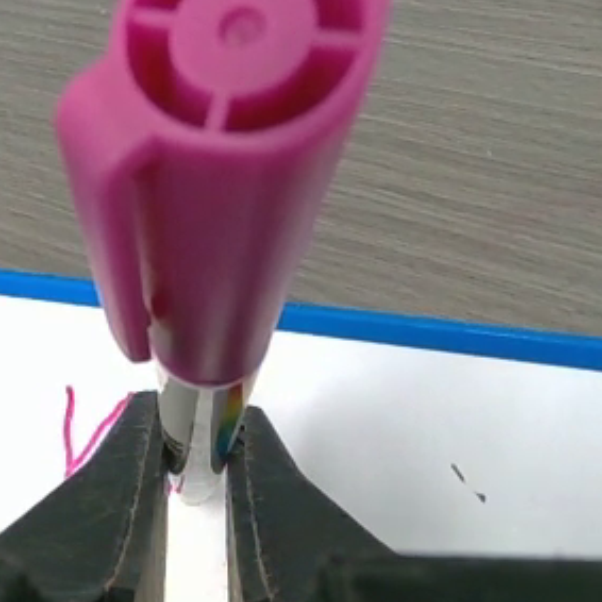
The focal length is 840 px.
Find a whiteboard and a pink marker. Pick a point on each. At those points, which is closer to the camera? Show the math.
Whiteboard: at (458, 439), depth ≈ 17.5 cm
Pink marker: at (203, 130), depth ≈ 4.7 cm
Comparison: 4.7 < 17.5
Closer to the camera: pink marker
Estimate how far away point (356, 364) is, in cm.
18.0
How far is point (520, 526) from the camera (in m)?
0.175
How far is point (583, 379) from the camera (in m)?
0.163
